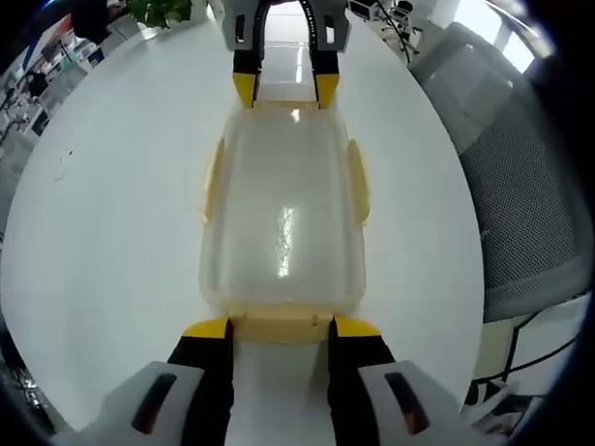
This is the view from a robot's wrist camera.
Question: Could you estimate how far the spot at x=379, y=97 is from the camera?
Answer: about 20.8 cm

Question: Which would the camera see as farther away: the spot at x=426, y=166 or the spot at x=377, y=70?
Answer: the spot at x=377, y=70

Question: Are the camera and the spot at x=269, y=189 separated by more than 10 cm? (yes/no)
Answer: yes

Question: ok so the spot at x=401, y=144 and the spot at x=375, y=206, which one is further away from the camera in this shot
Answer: the spot at x=401, y=144

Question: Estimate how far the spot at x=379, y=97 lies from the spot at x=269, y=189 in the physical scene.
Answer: about 19.4 cm

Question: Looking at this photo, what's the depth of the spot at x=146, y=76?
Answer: about 23.1 cm

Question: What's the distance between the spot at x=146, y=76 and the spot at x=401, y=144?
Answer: about 44.2 cm

